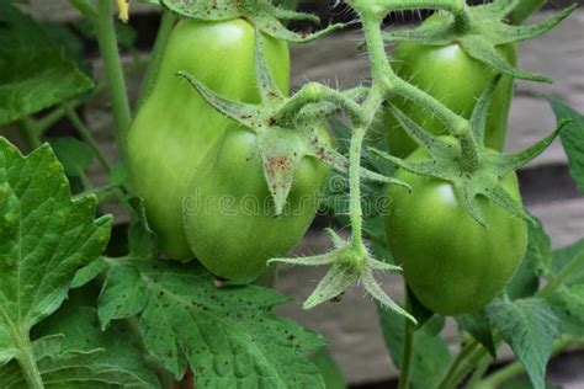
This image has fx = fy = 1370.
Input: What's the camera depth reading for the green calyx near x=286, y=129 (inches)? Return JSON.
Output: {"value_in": 15.4}
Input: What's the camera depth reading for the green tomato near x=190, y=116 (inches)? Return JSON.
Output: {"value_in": 16.7}
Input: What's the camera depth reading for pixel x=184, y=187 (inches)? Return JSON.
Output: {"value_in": 16.6}
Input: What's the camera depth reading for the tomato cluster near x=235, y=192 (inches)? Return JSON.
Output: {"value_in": 15.6}
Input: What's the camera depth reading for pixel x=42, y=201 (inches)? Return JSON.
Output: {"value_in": 16.0}
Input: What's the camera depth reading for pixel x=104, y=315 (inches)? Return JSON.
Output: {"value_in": 16.8}
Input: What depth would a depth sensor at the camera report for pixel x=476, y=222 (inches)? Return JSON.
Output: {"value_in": 16.6}
